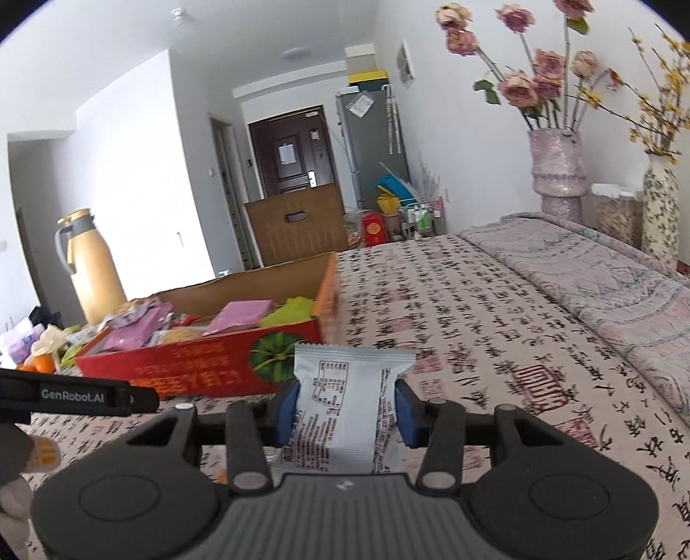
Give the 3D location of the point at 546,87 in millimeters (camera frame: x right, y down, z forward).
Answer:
(354, -397, 379)

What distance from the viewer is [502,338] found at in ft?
0.95

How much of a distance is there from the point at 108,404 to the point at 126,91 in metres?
3.50

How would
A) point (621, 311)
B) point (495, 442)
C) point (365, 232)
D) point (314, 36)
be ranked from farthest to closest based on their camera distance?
1. point (314, 36)
2. point (365, 232)
3. point (621, 311)
4. point (495, 442)

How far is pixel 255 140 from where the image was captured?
4.20m

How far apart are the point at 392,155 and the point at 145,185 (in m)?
2.36

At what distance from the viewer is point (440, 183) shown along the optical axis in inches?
73.91

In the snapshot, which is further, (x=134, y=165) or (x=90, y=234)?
(x=134, y=165)

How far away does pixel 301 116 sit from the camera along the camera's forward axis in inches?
159.58

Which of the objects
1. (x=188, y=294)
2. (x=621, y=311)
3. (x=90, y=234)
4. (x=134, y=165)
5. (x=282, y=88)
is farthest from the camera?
(x=282, y=88)

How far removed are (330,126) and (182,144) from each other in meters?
2.49

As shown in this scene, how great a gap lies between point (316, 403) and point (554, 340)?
0.826 ft

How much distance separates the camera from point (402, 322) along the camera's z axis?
365 millimetres

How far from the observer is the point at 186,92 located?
233.3cm

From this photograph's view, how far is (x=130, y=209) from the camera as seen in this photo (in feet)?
8.14

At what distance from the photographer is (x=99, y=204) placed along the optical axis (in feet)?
7.98

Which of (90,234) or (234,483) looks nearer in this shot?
(234,483)

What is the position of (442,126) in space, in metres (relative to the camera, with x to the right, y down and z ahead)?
(0.541, -1.039, 1.534)

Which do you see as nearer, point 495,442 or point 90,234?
point 495,442

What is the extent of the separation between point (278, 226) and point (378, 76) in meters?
2.43

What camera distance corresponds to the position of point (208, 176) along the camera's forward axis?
2850 mm

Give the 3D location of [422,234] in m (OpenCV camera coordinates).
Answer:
(0.500, -0.504, 2.036)

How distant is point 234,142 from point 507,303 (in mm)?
4239
